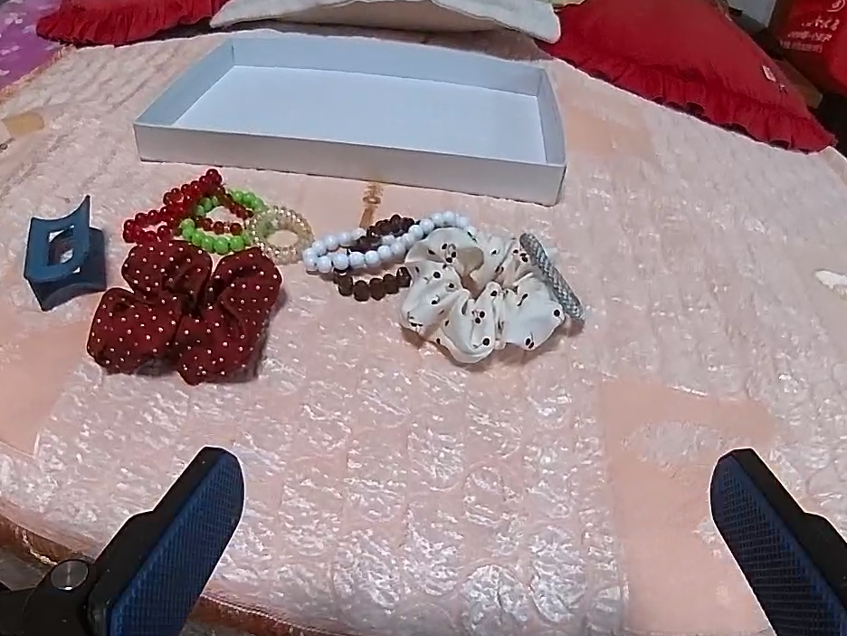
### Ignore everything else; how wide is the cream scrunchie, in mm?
~78 mm.

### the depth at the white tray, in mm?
~473 mm.

